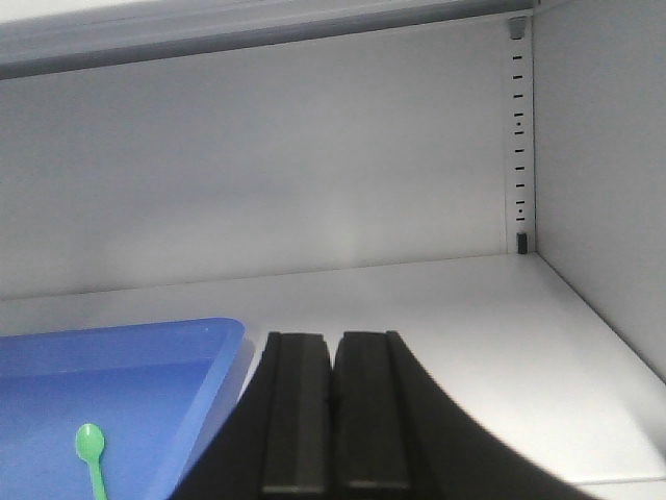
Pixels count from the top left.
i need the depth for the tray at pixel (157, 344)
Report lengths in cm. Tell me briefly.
From where the picture was taken, the tray at pixel (157, 344) is about 44.8 centimeters away.

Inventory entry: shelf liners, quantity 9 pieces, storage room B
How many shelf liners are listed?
The entry lists 9 pieces.

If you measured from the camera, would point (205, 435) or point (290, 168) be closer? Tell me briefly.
Looking at point (205, 435) and point (290, 168), what sits nearer the lens is point (205, 435).

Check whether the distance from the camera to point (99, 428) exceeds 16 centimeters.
Yep

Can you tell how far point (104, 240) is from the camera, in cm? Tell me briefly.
In this image, the depth of point (104, 240) is roughly 64.5 centimeters.

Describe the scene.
The view shows a white shelf with a plain back panel and a slotted metal strip at the back right. A blue tray with a green spoon in it sits on the left. Dark gripper fingers reach in from the bottom of the picture.

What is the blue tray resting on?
The blue tray is resting on a white shelf.

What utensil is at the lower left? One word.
Spoon

